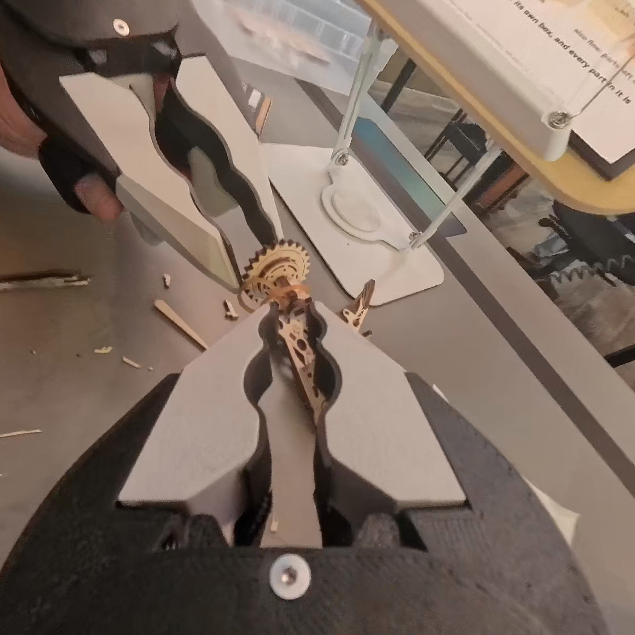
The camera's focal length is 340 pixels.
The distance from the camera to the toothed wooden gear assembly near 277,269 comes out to 152 millimetres.
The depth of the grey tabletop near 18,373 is 166 millimetres.
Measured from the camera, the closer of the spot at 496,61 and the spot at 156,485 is the spot at 156,485.
